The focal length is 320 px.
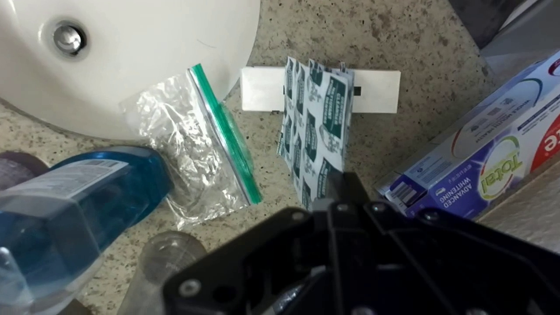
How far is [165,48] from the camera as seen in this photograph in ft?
1.122

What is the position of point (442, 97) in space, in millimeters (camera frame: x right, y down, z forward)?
(179, -68, 360)

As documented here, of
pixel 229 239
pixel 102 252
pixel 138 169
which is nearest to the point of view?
pixel 102 252

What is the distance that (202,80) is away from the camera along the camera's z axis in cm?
34.1

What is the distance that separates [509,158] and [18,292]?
362mm

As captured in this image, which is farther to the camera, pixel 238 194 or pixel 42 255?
pixel 238 194

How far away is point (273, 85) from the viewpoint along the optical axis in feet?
1.002

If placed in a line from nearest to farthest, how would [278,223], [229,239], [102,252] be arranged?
[278,223] < [102,252] < [229,239]

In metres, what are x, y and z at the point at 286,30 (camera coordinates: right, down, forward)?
(0.004, -0.132, 0.334)

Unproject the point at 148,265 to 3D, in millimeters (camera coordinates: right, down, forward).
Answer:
(-142, 114, 340)

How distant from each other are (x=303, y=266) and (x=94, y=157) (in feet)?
0.862

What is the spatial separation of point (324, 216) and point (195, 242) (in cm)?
28.8

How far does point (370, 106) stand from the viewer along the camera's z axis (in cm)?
31.6

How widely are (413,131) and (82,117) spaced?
371 millimetres

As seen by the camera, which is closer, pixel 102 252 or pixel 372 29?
pixel 102 252

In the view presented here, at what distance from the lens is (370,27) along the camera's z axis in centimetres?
33.9

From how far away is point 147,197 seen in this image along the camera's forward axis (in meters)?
0.312

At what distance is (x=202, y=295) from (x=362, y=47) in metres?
0.320

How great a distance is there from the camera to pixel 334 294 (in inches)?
2.98

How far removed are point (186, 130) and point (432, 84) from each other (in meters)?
0.277

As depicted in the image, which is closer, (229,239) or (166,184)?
(166,184)

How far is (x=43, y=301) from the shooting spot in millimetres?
174

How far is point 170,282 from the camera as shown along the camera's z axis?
0.088 metres
